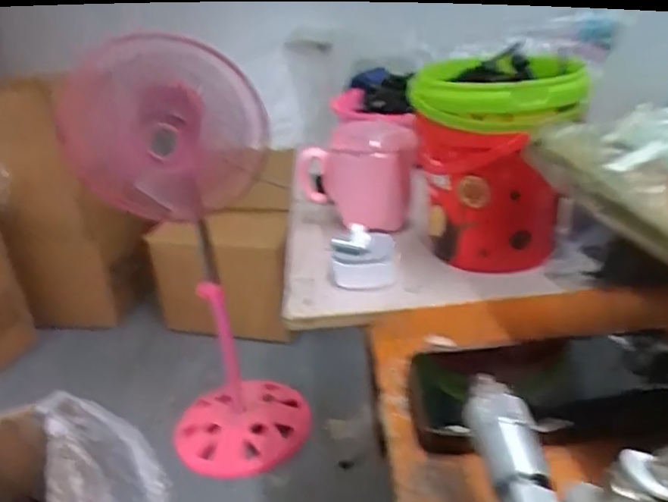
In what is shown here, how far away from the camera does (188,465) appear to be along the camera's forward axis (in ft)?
4.287

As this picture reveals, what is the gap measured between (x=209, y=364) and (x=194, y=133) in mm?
792

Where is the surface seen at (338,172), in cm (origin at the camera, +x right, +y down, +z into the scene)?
(0.4, -7.8, 60.1)

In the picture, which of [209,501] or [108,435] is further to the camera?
[209,501]

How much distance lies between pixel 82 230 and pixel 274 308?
581 millimetres

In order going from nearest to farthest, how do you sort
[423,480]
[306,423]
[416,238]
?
1. [423,480]
2. [416,238]
3. [306,423]

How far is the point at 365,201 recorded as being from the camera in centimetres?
62.7

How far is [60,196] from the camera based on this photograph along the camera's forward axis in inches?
64.96

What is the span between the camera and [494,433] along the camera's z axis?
23.2cm

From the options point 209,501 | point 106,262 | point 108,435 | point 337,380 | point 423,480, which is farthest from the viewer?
point 106,262

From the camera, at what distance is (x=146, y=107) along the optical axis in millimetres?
1004

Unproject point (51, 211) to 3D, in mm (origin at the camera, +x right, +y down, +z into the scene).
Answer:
(-781, -108, 1670)

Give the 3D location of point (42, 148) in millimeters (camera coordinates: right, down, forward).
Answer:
(-791, -278, 1634)

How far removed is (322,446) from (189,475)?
290 millimetres

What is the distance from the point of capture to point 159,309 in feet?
6.073

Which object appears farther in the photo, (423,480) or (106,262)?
(106,262)

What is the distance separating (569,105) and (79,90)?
35.64 inches

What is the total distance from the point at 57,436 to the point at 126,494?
0.130m

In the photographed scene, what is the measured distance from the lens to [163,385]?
1.835 m

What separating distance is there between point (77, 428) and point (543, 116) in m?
0.694

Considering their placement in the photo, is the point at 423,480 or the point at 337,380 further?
the point at 337,380

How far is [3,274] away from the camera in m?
1.732

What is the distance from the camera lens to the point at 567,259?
1.539 feet
